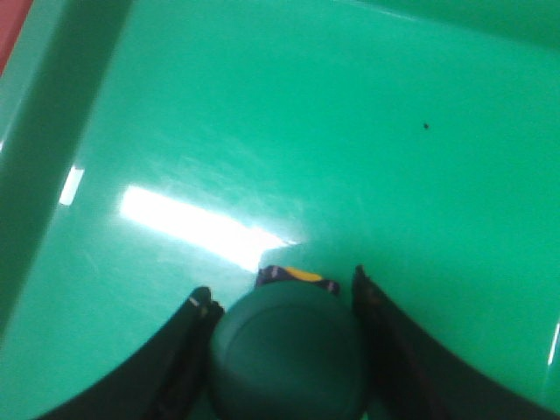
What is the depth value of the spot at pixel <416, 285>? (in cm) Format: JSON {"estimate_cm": 17.8}
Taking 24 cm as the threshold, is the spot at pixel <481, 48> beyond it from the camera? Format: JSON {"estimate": false}
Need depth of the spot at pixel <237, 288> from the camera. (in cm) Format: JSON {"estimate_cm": 18.1}
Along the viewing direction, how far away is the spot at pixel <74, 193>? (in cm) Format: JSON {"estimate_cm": 18.8}
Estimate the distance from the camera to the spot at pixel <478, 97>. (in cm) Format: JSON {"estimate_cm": 19.0}
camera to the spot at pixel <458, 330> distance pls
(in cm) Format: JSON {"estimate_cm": 17.4}
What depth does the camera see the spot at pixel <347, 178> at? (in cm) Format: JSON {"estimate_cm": 18.7}
